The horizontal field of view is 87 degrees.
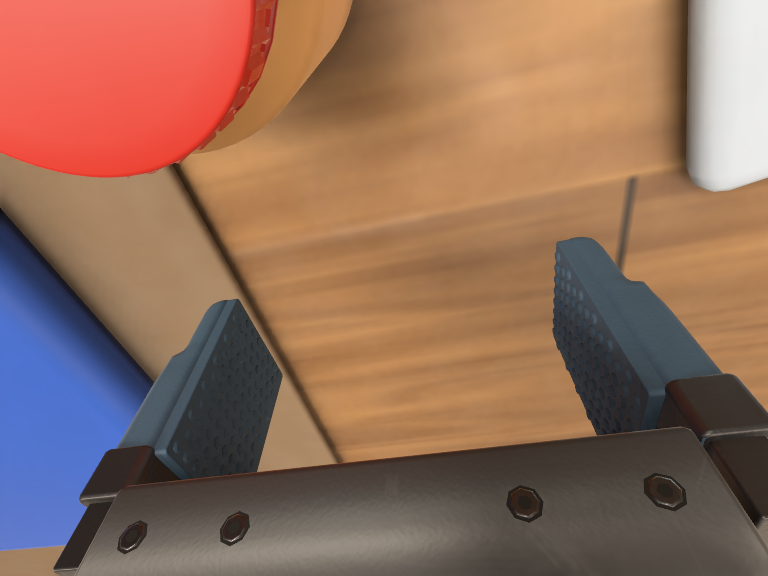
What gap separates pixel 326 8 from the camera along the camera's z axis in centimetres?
9.6

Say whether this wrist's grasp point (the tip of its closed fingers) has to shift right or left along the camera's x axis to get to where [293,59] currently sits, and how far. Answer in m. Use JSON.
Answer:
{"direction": "left", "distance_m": 0.026}

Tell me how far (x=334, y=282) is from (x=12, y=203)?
0.180m

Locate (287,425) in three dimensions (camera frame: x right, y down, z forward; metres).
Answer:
(-0.082, 0.117, 0.345)

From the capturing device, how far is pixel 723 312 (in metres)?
0.273

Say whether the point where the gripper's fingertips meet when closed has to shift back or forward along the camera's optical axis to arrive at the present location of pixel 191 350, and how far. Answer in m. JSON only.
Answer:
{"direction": "back", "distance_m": 0.021}

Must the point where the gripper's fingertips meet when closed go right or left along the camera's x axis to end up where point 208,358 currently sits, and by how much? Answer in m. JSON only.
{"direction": "left", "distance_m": 0.051}

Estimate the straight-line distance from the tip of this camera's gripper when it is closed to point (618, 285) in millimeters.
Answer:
62

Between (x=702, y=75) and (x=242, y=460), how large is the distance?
22.7 cm

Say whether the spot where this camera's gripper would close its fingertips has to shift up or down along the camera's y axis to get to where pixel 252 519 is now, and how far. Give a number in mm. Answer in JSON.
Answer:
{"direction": "down", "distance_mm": 26}

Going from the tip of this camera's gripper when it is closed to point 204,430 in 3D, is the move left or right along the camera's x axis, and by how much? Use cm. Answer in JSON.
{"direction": "left", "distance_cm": 4.9}

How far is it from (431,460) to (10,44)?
97 mm

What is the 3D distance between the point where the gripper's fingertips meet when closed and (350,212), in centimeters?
11.6

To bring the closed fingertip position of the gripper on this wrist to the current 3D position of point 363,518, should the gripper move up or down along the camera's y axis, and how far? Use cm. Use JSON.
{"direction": "down", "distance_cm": 2.4}

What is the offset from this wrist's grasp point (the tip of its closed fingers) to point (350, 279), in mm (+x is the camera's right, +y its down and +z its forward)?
(-27, -15, 130)

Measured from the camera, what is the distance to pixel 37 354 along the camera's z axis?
0.801 ft

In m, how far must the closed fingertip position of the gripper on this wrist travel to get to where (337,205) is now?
0.118

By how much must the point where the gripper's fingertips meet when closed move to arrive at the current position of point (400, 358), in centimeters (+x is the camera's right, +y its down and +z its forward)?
(0.7, 4.4, 17.5)

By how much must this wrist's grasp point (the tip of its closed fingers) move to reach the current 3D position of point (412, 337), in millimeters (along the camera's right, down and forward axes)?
(15, 26, 161)

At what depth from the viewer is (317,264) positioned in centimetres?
25.4
